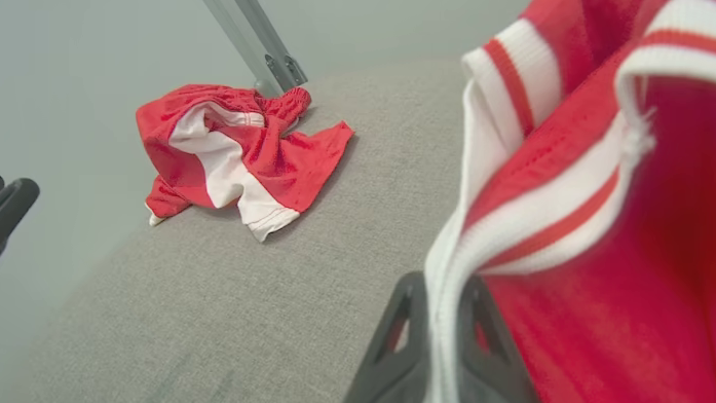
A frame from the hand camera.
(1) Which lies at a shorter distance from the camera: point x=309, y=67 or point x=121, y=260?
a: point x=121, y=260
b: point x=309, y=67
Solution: a: point x=121, y=260
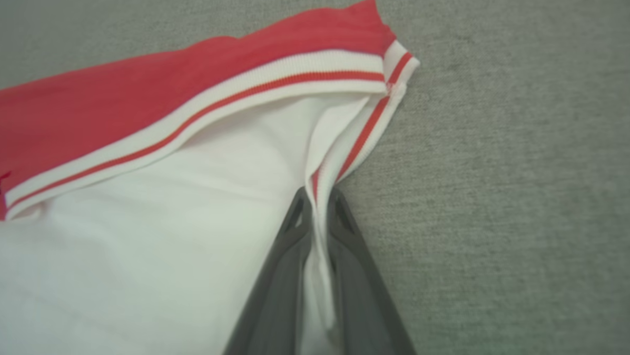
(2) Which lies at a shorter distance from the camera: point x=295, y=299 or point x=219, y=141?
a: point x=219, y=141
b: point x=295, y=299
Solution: b: point x=295, y=299
